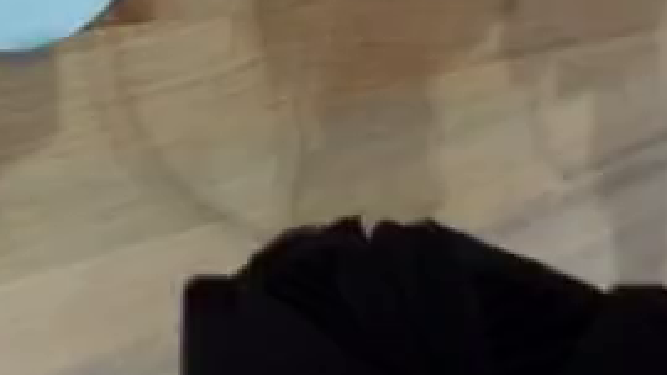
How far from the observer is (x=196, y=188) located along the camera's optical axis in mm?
381

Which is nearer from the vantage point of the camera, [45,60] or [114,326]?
[45,60]

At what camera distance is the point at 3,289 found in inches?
12.65

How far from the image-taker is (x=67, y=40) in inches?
12.38

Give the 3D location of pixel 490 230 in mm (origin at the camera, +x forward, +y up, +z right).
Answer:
(567, -26, 91)

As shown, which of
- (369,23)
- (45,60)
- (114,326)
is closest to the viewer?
(45,60)

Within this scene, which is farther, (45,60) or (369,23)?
(369,23)

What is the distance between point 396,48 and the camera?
17.93 inches

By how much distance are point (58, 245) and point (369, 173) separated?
0.601 feet

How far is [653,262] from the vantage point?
766mm

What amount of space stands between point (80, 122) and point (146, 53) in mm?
39

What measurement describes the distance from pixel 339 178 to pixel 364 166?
0.061ft

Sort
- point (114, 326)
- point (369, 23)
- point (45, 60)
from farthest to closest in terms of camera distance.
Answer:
point (369, 23), point (114, 326), point (45, 60)

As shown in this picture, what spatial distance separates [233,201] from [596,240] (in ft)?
1.187

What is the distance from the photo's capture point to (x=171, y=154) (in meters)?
0.365

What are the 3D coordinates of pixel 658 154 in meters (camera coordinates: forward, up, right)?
(0.712, 0.025, 0.231)

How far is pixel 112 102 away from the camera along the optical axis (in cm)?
33.6

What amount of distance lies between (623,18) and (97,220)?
15.90 inches

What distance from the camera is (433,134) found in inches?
19.61

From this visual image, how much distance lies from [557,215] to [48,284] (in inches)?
15.18

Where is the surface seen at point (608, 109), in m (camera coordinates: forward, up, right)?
(0.638, 0.052, 0.177)

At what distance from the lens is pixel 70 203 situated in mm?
334
